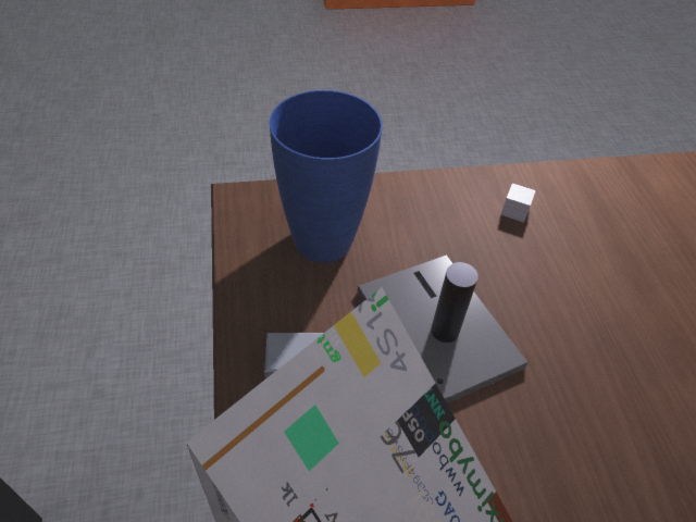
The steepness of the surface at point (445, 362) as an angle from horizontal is 0°.
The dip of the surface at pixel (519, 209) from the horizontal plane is 89°.
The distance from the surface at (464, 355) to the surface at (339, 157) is 15.0 centimetres.
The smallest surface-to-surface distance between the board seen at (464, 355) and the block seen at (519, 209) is 7.2 centimetres.
